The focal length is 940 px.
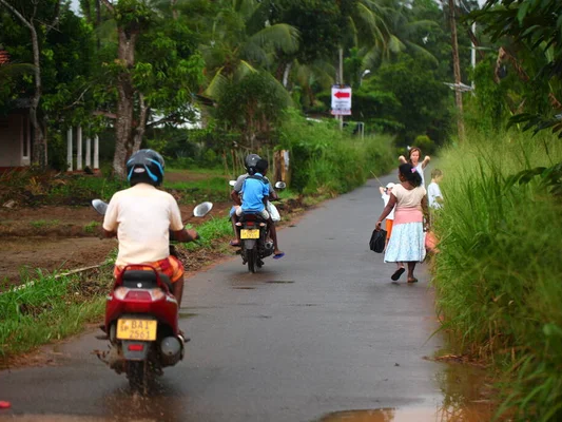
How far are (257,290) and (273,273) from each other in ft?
6.00

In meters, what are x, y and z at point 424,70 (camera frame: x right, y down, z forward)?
(9.58, -9.41, 62.99)

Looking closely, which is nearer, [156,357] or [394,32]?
[156,357]

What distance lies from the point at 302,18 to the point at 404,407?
40.7m

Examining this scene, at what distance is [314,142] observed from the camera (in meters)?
33.5

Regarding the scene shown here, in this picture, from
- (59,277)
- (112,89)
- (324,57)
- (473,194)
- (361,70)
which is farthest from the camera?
(361,70)

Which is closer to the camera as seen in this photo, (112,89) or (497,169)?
(497,169)

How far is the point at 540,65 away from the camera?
945 centimetres

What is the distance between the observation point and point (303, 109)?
62.6 meters

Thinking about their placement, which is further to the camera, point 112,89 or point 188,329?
point 112,89

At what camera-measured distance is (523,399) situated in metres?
5.66

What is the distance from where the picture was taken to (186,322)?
9926mm

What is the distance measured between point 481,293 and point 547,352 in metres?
2.43

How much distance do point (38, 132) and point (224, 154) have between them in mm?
5856

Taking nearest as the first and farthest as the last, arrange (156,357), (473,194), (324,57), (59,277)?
(156,357), (473,194), (59,277), (324,57)

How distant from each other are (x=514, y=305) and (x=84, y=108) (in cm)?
2420

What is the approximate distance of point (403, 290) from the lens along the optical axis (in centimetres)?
1254

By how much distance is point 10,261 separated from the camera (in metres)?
14.9

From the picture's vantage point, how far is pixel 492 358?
772 cm

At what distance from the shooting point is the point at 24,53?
95.3ft

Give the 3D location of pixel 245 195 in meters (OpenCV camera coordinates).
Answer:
(-0.54, -0.23, 14.14)

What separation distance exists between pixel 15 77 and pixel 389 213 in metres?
17.7

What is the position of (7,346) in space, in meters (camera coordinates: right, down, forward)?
(-2.34, 1.16, 8.04)
